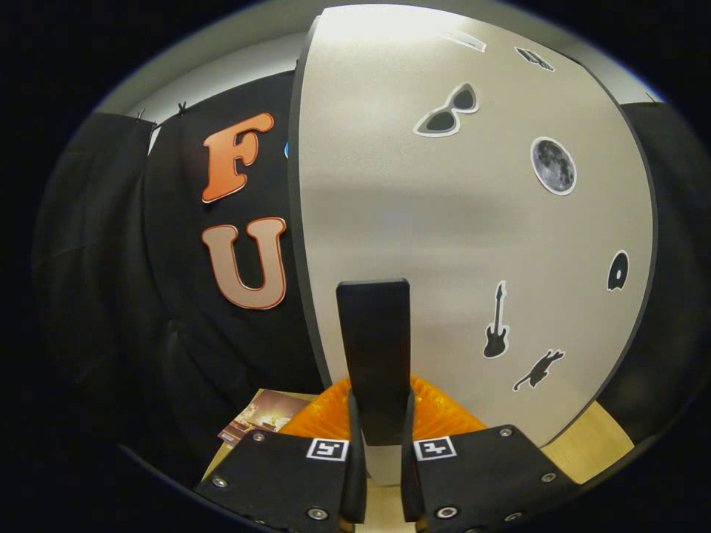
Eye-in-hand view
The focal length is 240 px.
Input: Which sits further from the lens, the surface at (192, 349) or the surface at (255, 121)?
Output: The surface at (192, 349)
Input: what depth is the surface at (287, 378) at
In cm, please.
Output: Approx. 65 centimeters
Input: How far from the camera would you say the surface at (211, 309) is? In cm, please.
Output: Approx. 71 centimeters
